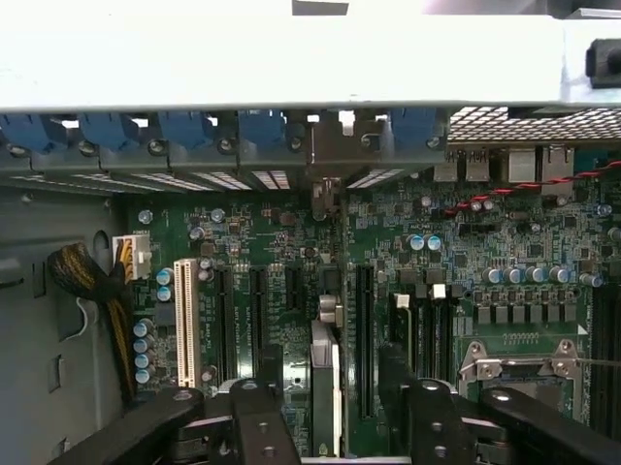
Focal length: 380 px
<question>Locate the processor socket and estimate the distance from the camera (centimetres).</question>
<answer>(524, 367), 23 cm</answer>
